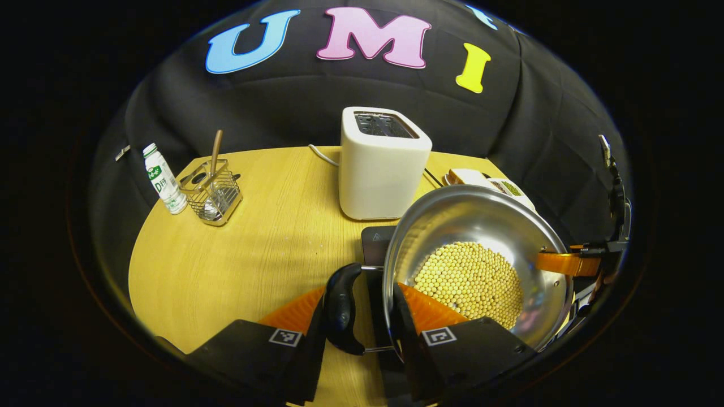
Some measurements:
[INFO] the point at x=451, y=189 z-depth: 19.0cm
[INFO] camera proximity the point at x=389, y=174 vs the point at x=482, y=314: The point at x=482, y=314
[INFO] the point at x=243, y=208 depth value: 31.4cm
[INFO] the point at x=507, y=130 depth value: 65.6cm
[INFO] the point at x=402, y=186 camera distance: 26.4cm
[INFO] 3D dist the point at x=402, y=186 to the point at x=451, y=189: 8.6cm
